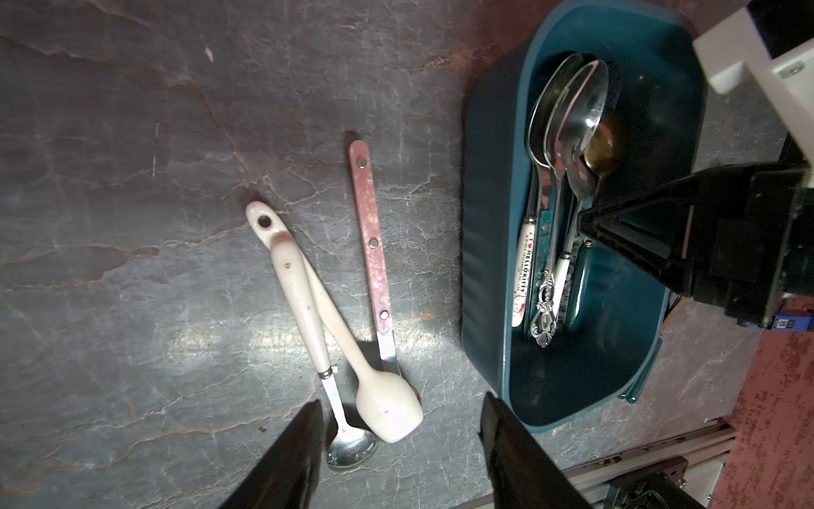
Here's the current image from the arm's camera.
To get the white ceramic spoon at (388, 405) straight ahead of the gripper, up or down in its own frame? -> down
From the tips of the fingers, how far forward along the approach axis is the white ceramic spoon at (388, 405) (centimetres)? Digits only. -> 6.3
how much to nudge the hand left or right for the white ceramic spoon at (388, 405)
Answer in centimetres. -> 1.0 to the left
